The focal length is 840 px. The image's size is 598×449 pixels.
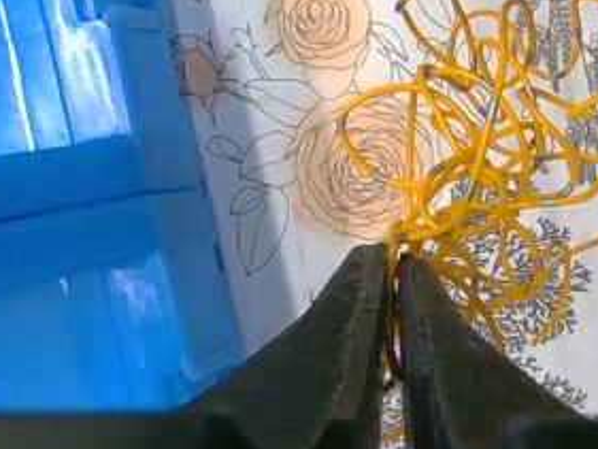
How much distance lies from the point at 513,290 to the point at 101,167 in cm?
10.9

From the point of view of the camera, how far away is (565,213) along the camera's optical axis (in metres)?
0.21

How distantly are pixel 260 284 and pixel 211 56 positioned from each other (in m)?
0.07

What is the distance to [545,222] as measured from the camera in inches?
8.47

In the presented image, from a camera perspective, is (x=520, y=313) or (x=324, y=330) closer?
(x=324, y=330)

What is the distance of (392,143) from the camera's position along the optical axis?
22.3 cm

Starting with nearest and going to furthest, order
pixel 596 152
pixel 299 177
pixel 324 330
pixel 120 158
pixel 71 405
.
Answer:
pixel 324 330 → pixel 120 158 → pixel 596 152 → pixel 299 177 → pixel 71 405

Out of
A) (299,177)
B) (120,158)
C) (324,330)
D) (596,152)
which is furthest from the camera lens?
(299,177)

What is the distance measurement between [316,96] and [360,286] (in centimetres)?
11.6

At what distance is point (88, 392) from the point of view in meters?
0.25

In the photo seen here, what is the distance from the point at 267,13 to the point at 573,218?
0.327ft

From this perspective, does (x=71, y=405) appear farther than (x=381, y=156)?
Yes

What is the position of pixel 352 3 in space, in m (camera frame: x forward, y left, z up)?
(0.223, -0.015, 0.060)

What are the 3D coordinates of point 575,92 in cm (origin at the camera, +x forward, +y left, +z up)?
(21.0, -7.2, 3.4)

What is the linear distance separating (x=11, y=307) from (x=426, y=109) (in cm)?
13.2

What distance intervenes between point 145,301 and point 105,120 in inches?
1.55

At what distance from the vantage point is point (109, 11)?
18.4 centimetres

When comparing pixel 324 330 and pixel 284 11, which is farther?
pixel 284 11

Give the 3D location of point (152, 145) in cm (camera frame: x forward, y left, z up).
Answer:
(19.0, 3.2, 1.8)

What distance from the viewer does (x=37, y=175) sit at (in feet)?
0.55

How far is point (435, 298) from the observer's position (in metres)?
0.12

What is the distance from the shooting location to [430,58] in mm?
219

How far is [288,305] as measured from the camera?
23.5 cm
